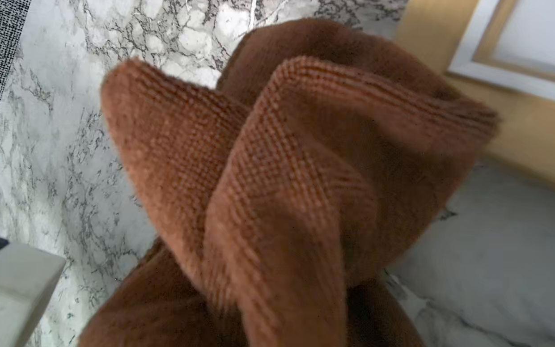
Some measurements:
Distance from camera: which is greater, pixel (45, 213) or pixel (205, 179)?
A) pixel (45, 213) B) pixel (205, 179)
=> A) pixel (45, 213)
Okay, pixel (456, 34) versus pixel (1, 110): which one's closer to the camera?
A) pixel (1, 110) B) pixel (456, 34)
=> B) pixel (456, 34)
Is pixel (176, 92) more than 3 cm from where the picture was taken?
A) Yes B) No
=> A) Yes
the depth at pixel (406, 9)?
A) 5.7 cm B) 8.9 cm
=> B) 8.9 cm
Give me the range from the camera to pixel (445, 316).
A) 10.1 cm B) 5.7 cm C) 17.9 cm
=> A) 10.1 cm
